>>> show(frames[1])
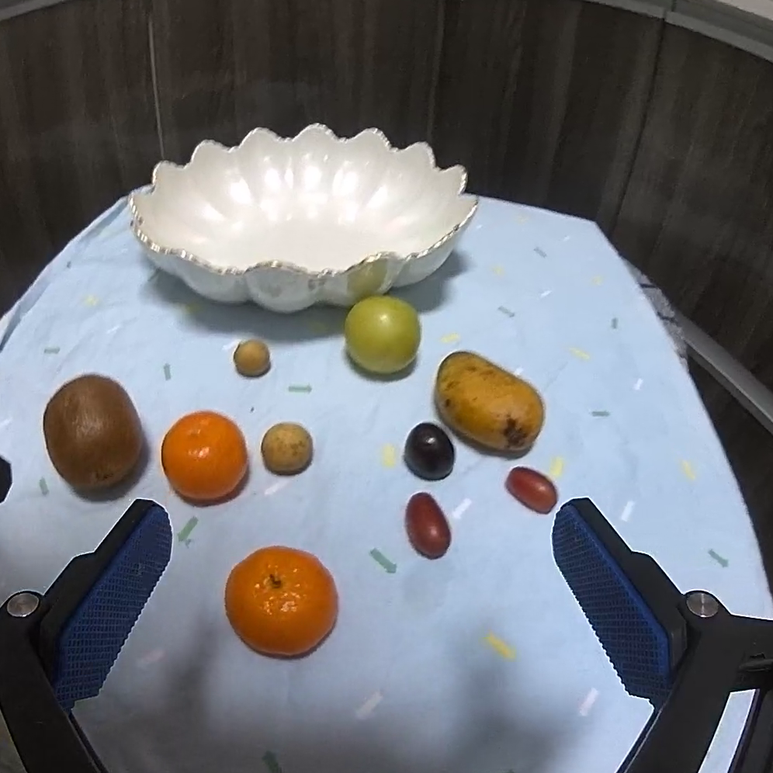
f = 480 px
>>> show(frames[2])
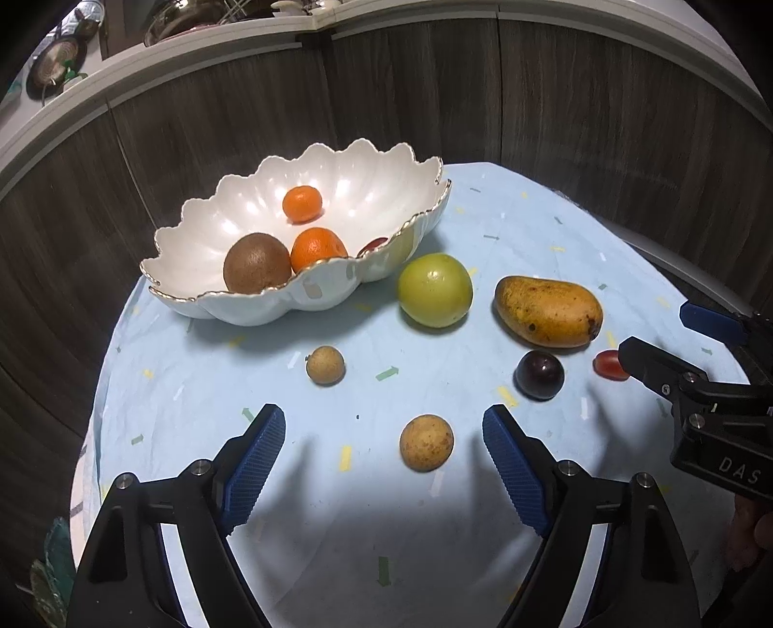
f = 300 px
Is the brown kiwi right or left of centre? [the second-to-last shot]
Left.
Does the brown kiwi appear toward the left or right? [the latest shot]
Left.
